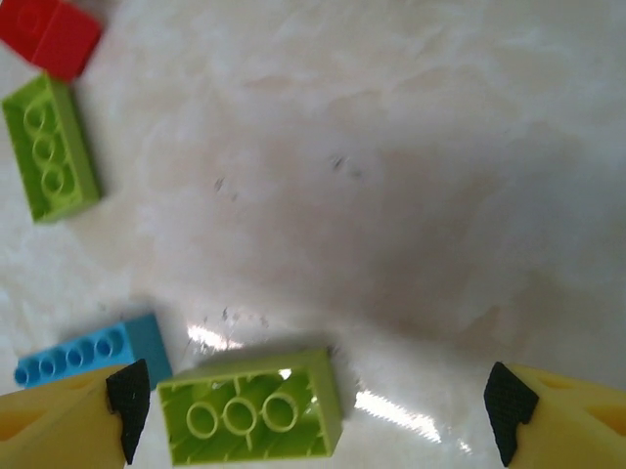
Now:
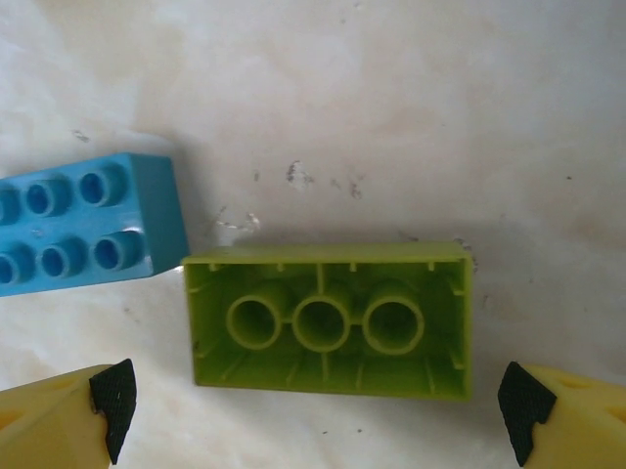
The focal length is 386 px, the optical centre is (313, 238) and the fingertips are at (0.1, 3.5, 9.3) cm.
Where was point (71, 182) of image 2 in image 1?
[93, 344]
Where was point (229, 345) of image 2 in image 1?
[195, 437]
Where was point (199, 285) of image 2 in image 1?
[167, 400]
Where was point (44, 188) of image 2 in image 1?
[78, 350]
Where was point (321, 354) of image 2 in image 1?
[245, 436]
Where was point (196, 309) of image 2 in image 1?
[168, 416]
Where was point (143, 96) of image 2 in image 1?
[134, 278]
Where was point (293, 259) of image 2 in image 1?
[219, 377]
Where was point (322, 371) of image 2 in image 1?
[247, 448]
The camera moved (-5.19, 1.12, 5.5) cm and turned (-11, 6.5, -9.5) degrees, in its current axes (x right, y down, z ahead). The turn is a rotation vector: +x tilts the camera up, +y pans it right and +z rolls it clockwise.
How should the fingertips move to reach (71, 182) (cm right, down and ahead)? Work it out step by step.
In image 1: (93, 344)
Lens distortion: small
Without the rotation = (93, 344) rotated by (11, -6.5, 9.5) degrees = (28, 230)
Disparity in y = 230 - 182 = 48 px
Pixels from centre = 230 - 238 = -8 px
Depth = (focal length * move down - pixels from centre * move ahead) / disparity = (386 * 1.12 - (-8) * 5.5) / 48 = (432.32 - (-44)) / 48 = 476.32 / 48 = 9.9 cm
Right of the camera = (x - centre x) * depth / focal length = (71 - 313) * 9.9 / 386 = -6.2 cm
Down from the camera = (y - centre y) * depth / focal length = (182 - 238) * 9.9 / 386 = -1.4 cm
From the fingertips = (right, down, depth) - fingertips = (-6.2, -1.4, 9.9) - (0.1, 3.5, 9.3) = (-6.3, -4.9, 0.6) cm
Would the fingertips close on that exact spot? no
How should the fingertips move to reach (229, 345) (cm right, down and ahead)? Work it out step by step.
In image 1: (195, 437)
Lens distortion: small
Without the rotation = (195, 437) rotated by (11, -6.5, 9.5) degrees = (131, 333)
Disparity in x = 131 - 229 = -98 px
Pixels from centre = 131 - 313 = -182 px
Depth = (focal length * move right - pixels from centre * move ahead) / disparity = (386 * (-5.19) - (-182) * 5.5) / (-98) = (-2003.34 - (-1001)) / (-98) = -1002.34 / (-98) = 10.2 cm
Right of the camera = (x - centre x) * depth / focal length = (229 - 313) * 10.2 / 386 = -2.2 cm
Down from the camera = (y - centre y) * depth / focal length = (345 - 238) * 10.2 / 386 = 2.8 cm
From the fingertips = (right, down, depth) - fingertips = (-2.2, 2.8, 10.2) - (0.1, 3.5, 9.3) = (-2.3, -0.7, 0.9) cm
Would the fingertips close on that exact spot? maybe
